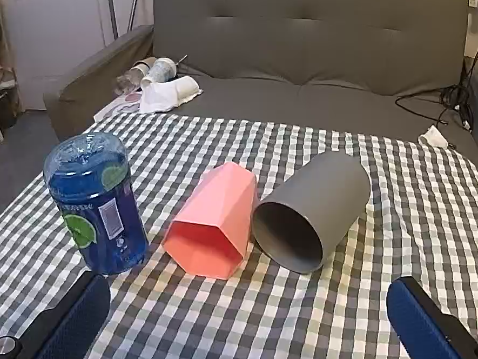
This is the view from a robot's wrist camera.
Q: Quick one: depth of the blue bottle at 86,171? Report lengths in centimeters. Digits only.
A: 21.9
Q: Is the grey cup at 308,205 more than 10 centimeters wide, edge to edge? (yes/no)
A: no
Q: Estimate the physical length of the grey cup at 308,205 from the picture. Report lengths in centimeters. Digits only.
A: 11.6
